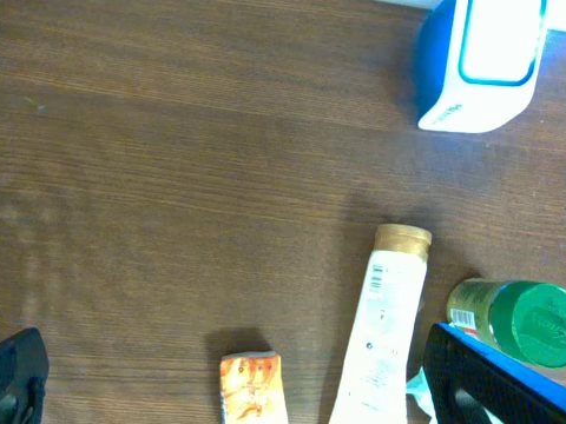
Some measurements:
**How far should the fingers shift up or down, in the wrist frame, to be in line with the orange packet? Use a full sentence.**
Viewed through the wrist-mounted camera, the orange packet is displaced vertically from the gripper's boresight by 0.218 m down.

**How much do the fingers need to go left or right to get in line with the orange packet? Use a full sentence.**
Centering the tool tip on the orange packet calls for a sideways translation of 0.014 m to the right.

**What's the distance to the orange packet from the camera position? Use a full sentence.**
From where the picture was taken, the orange packet is about 0.325 m away.

